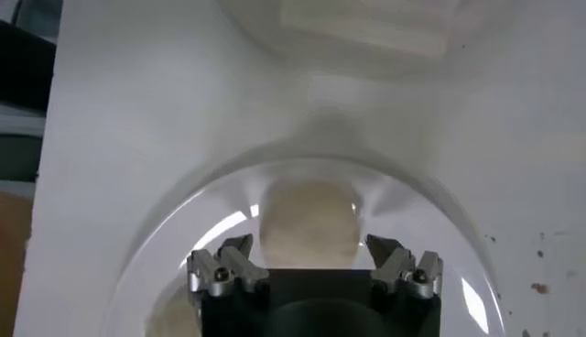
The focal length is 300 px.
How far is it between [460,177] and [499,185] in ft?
0.118

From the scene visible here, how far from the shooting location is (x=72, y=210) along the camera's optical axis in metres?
0.251

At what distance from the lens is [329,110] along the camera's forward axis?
26.3 centimetres

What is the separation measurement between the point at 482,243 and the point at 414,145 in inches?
4.01

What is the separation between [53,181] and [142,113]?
94 mm

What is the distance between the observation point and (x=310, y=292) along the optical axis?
147 millimetres

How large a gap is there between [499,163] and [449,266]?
0.102m

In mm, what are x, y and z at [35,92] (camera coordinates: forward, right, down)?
(650, -571, -168)

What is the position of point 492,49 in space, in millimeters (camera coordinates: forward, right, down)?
(272, 179, -110)

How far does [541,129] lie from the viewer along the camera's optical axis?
266 millimetres

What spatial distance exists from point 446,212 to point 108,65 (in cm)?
32.2

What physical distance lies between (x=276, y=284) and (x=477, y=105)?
23.7 centimetres

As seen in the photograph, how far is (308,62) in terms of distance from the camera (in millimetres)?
266

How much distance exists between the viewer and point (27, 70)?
2.029 ft

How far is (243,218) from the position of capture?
0.245 meters

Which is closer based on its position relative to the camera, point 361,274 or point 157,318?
point 361,274

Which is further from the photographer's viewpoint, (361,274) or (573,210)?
(573,210)

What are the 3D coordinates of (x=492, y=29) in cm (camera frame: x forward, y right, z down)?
(27.3, 18.0, -12.9)

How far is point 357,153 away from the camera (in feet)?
0.852

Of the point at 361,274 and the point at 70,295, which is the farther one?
the point at 70,295

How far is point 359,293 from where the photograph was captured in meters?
0.147
